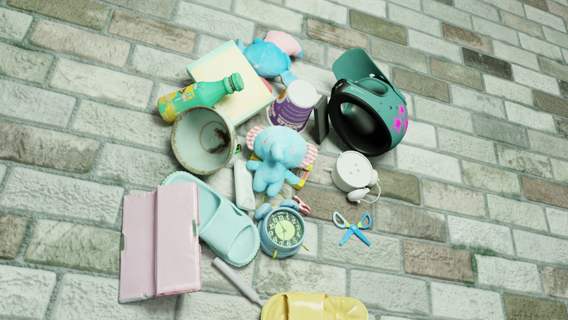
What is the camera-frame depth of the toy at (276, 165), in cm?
98.3
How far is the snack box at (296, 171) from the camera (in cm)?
105.7
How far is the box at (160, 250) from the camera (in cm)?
84.2
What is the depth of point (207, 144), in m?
0.921
